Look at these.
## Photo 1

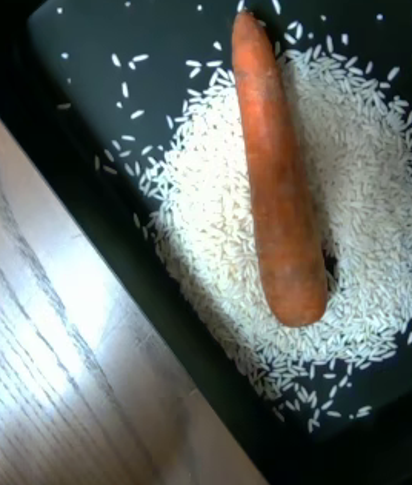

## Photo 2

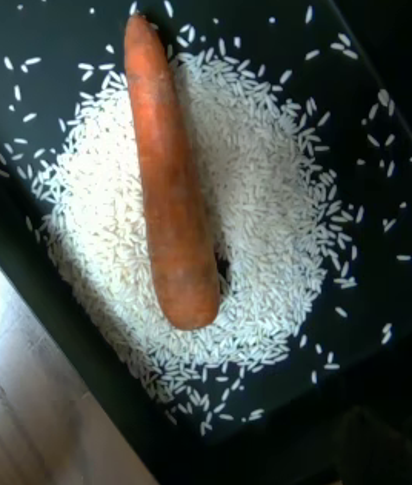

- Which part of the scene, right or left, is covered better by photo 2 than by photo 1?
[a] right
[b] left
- [a] right
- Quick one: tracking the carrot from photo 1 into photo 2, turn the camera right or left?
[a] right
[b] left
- [b] left
